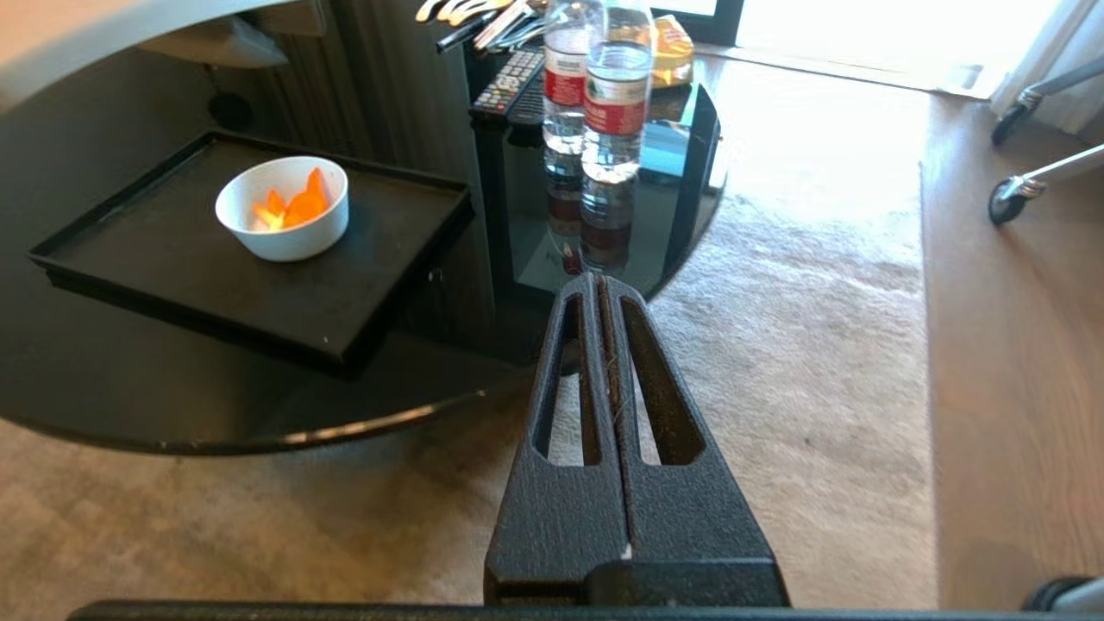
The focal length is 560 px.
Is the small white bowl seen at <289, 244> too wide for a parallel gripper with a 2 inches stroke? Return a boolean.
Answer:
True
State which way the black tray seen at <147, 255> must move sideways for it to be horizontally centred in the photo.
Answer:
Right.
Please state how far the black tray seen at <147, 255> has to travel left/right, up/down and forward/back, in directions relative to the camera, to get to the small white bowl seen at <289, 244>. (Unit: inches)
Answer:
Right by 6.2 inches / up by 0.3 inches / back by 1.3 inches.
